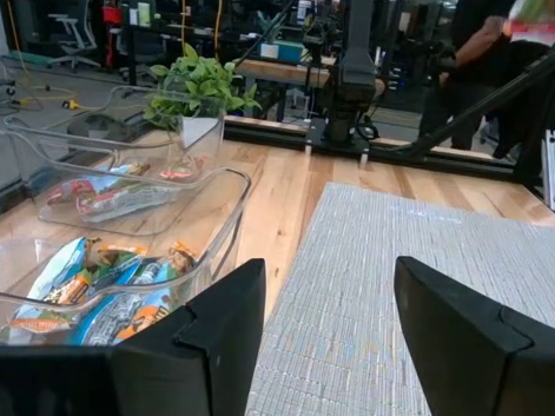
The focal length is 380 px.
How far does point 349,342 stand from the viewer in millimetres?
308

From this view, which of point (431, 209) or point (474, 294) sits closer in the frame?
point (474, 294)

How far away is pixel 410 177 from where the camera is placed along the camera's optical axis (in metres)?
0.67

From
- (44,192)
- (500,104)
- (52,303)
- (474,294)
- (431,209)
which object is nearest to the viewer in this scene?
(474,294)

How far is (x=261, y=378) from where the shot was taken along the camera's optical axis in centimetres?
26.9

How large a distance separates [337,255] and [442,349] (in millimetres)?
349

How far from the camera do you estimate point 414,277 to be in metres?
0.09

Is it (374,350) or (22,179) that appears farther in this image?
(22,179)

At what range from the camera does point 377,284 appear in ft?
1.25

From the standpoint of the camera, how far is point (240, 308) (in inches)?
3.03

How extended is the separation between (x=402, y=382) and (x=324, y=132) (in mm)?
545

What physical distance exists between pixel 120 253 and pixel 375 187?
408mm

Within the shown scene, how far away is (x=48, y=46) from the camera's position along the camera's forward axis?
4433 mm

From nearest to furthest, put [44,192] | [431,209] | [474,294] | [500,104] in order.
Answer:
1. [474,294]
2. [44,192]
3. [431,209]
4. [500,104]

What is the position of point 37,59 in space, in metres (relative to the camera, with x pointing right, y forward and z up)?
(-2.695, 4.415, 1.670)

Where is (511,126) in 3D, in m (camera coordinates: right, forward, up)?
(0.467, 0.729, 0.162)

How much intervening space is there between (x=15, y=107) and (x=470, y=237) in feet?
14.13

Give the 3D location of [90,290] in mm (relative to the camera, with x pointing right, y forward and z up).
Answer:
(-132, 277, -59)

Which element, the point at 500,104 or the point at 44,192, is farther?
the point at 500,104

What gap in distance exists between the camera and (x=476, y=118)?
2.245ft

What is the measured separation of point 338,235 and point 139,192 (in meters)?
0.24

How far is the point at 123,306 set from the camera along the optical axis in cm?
26.4

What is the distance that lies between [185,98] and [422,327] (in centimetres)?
57.6
